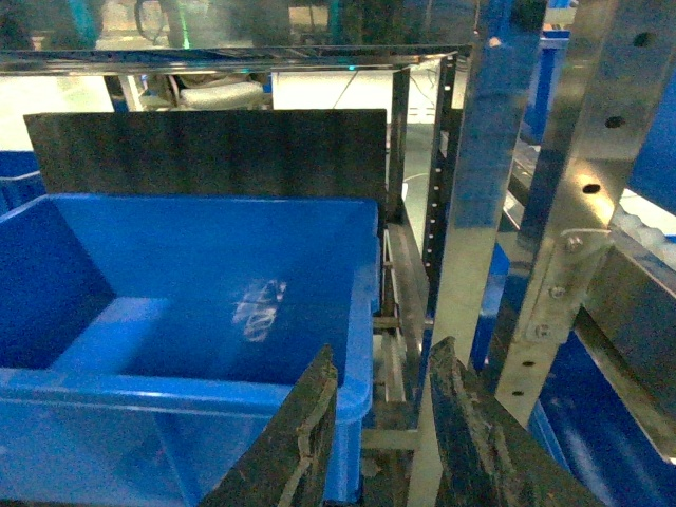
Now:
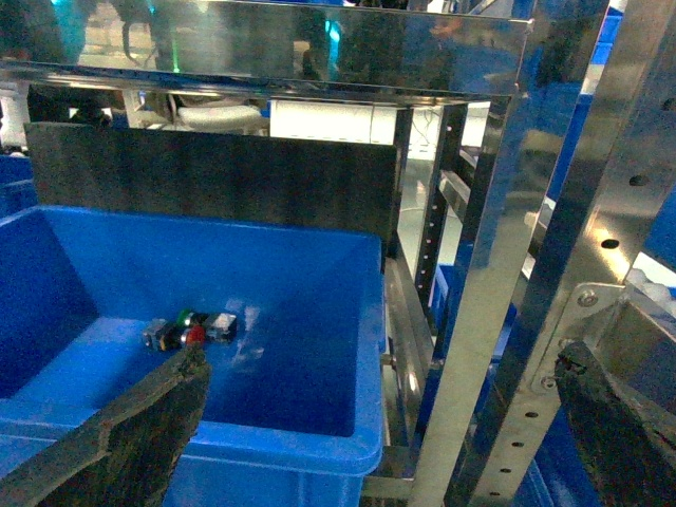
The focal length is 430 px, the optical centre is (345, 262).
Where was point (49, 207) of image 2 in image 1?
[56, 196]
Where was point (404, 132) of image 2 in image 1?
[403, 95]
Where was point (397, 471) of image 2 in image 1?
[402, 424]
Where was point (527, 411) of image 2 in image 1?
[524, 360]
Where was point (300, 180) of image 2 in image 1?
[294, 150]
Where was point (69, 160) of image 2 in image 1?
[71, 147]
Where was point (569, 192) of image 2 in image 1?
[549, 139]
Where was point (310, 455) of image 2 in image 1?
hidden
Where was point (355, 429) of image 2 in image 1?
[345, 380]
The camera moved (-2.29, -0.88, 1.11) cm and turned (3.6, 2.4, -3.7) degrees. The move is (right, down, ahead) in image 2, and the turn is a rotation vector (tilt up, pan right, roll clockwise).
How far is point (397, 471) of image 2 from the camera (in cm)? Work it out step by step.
Same point in image 1: (402, 424)
Lens distortion: small
Corrected for the turn = (402, 424) rotated by (-3.6, -2.4, 3.7) degrees = (373, 458)
Disparity in x = 373 − 397 = -24 px
Pixels from centre = 373 − 345 = 28 px
Depth = (focal length × move right − pixels from centre × move ahead) ÷ disparity = (430 × (-2.29) − 28 × 1.11) ÷ (-24) = (-984.7 − 31.08) ÷ (-24) = -1015.78 ÷ (-24) = 42.3 cm
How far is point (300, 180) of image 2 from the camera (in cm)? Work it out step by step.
Same point in image 1: (294, 150)
Lens distortion: small
Corrected for the turn = (294, 150) rotated by (-3.6, -2.4, 3.7) degrees = (283, 174)
Disparity in x = 283 − 300 = -17 px
Pixels from centre = 283 − 345 = -62 px
Depth = (focal length × move right − pixels from centre × move ahead) ÷ disparity = (430 × (-2.29) − (-62) × 1.11) ÷ (-17) = (-984.7 − (-68.82)) ÷ (-17) = -915.88 ÷ (-17) = 53.9 cm
